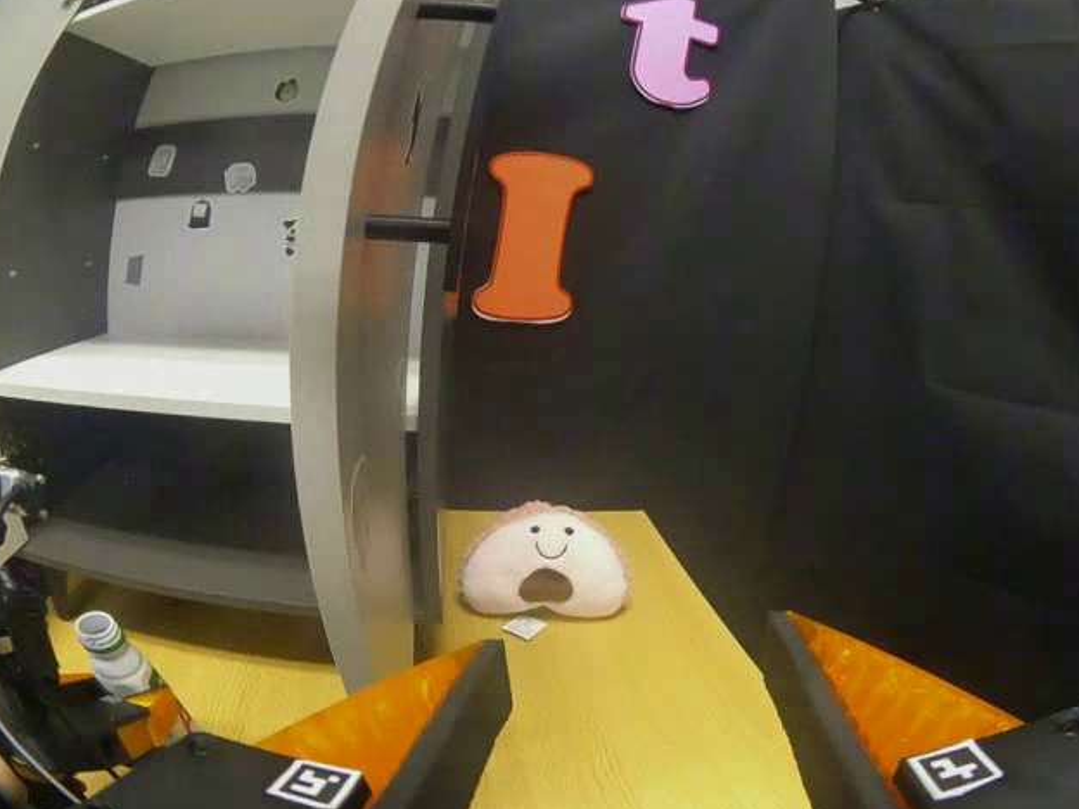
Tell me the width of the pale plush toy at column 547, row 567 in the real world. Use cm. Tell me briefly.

Probably around 20.3 centimeters.

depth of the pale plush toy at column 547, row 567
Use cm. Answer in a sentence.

I'd say 64.9 centimeters.

